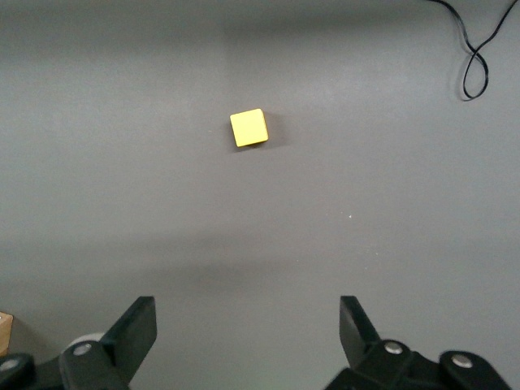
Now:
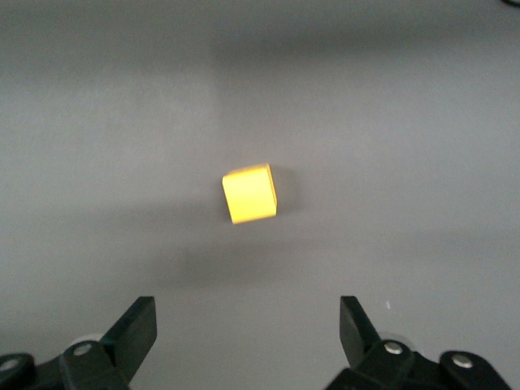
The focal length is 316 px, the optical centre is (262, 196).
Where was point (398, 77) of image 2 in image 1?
[351, 47]
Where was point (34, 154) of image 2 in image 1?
[95, 105]
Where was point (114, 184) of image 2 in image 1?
[152, 126]
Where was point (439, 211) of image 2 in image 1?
[384, 142]
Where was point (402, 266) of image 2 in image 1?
[359, 184]
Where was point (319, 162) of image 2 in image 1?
[298, 108]
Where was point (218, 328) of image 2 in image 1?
[226, 234]
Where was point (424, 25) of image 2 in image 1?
[367, 10]
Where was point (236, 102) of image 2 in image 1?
[239, 66]
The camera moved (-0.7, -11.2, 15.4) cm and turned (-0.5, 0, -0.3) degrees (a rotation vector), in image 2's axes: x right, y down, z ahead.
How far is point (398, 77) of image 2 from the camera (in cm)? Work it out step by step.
Match in image 1: (351, 47)
Lens distortion: small
Corrected for the turn = (351, 47) rotated by (0.5, 0, 0.3) degrees = (352, 44)
Parallax in x = 352 - 398 = -46 px
Pixels from centre = 352 - 262 = 90 px
Depth = (focal length × move right - pixels from centre × move ahead) / parallax = (316 × (-0.7) - 90 × 15.4) / (-46) = (-221.2 - 1386) / (-46) = -1607.2 / (-46) = 34.9 cm
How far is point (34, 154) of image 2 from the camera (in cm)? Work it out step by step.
Match in image 1: (95, 105)
Lens distortion: small
Corrected for the turn = (95, 105) rotated by (0.5, 0, 0.3) degrees = (95, 101)
Parallax in x = 95 - 34 = 61 px
Pixels from centre = 95 - 262 = -167 px
Depth = (focal length × move right - pixels from centre × move ahead) / parallax = (316 × (-0.7) - (-167) × 15.4) / 61 = (-221.2 - (-2571.8)) / 61 = 2350.6 / 61 = 38.5 cm
